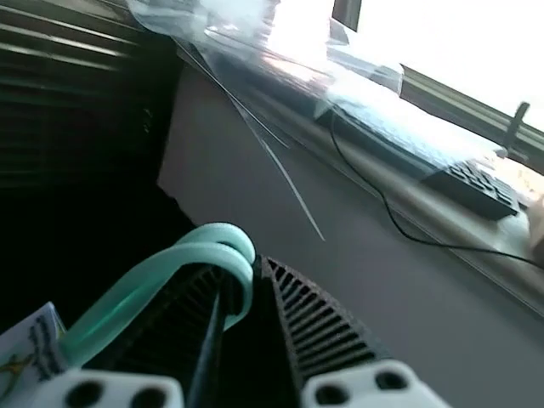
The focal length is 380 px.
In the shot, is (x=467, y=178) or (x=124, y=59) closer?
(x=467, y=178)

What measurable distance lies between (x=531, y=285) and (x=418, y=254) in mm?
102

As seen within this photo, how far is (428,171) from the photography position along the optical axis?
15.22 inches

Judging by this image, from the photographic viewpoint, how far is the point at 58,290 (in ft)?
1.510

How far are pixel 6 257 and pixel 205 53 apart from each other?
0.355 metres

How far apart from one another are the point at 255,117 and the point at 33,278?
0.330 metres

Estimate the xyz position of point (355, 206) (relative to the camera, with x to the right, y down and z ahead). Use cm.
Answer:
(8.3, 0.3, 43.0)

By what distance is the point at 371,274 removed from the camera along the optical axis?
44.4 cm

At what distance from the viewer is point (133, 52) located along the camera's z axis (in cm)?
58.1

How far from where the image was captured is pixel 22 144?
554 mm

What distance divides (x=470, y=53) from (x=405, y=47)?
124mm

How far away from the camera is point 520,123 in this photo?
2.061ft

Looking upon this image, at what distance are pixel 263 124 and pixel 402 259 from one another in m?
0.218

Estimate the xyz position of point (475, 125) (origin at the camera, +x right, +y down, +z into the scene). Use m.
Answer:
(0.343, -0.139, 0.681)

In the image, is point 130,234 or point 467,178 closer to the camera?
point 467,178

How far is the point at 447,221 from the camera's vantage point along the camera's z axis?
35.1 centimetres

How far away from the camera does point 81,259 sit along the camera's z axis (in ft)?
1.678

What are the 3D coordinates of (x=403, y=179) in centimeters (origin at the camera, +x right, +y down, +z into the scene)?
(12.1, -2.4, 38.2)

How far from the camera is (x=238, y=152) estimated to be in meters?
0.566

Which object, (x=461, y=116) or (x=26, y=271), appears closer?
(x=26, y=271)

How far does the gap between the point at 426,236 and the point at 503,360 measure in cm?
14.4
